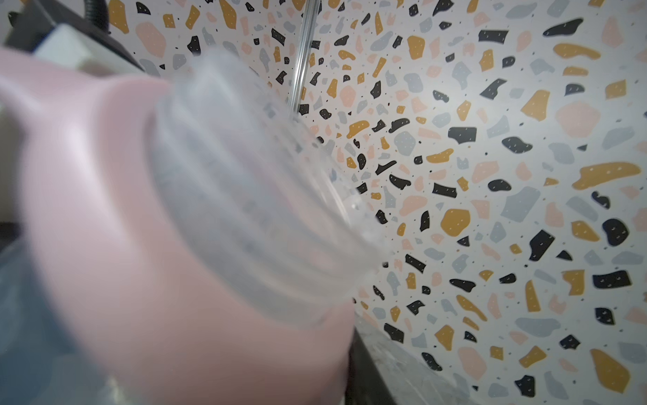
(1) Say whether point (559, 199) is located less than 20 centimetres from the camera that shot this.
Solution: no
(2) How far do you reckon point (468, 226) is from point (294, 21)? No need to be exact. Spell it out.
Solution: seventy-six centimetres
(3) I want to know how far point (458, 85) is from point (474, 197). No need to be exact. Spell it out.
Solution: twenty-four centimetres
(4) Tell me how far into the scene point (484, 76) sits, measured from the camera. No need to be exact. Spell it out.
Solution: fifty-two centimetres
